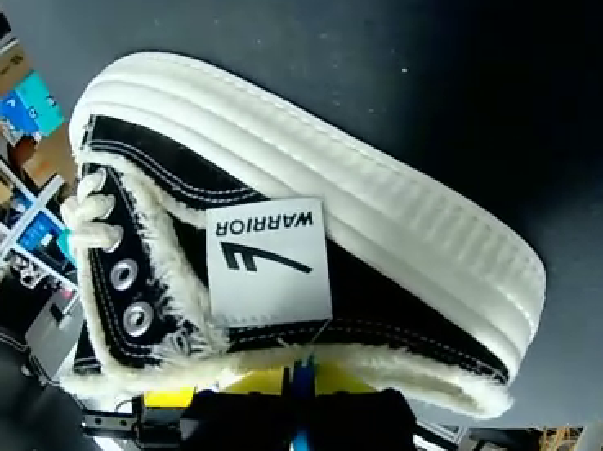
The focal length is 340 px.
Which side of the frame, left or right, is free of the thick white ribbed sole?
Left
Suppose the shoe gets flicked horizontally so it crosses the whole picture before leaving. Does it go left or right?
Left
